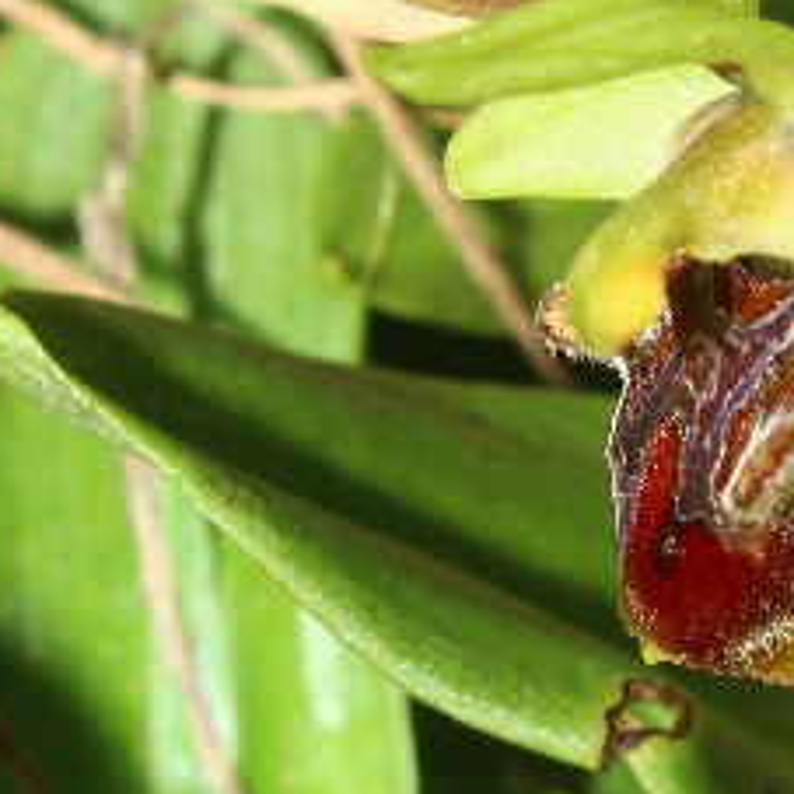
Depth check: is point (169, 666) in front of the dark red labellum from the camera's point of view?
no
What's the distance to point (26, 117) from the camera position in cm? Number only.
14.2
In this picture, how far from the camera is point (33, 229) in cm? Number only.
14.1
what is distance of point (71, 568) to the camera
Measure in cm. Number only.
13.3
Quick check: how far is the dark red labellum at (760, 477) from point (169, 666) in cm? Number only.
3.4
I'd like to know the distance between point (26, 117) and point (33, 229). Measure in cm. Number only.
0.4
